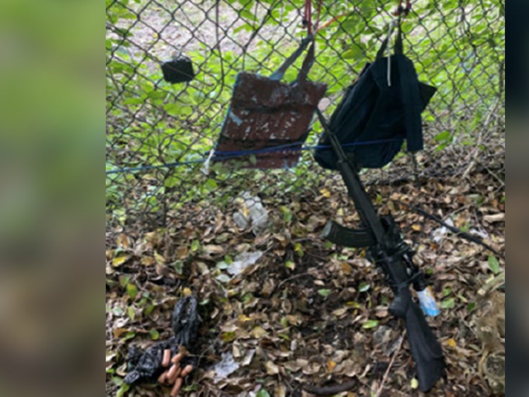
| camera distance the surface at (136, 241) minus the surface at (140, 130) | 0.46 meters |
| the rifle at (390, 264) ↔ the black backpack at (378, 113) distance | 0.48 meters |
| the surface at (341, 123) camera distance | 1.66 meters |
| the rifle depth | 1.66 meters |
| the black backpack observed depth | 1.64 meters |
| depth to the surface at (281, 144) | 1.74 meters |
